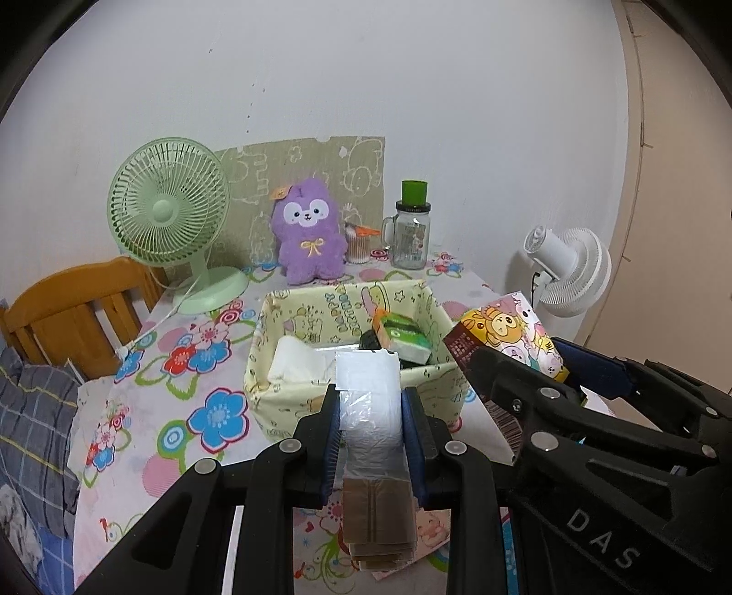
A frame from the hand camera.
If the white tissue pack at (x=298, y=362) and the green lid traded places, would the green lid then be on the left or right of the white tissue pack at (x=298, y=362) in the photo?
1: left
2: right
1

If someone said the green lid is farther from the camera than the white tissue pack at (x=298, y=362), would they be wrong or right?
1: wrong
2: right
2

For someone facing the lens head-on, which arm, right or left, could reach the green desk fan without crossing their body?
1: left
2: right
2

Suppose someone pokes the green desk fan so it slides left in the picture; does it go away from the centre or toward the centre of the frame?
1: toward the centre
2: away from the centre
2

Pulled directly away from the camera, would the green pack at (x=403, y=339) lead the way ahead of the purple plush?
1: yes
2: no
2

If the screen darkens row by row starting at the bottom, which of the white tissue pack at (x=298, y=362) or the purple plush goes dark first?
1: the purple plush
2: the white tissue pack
2

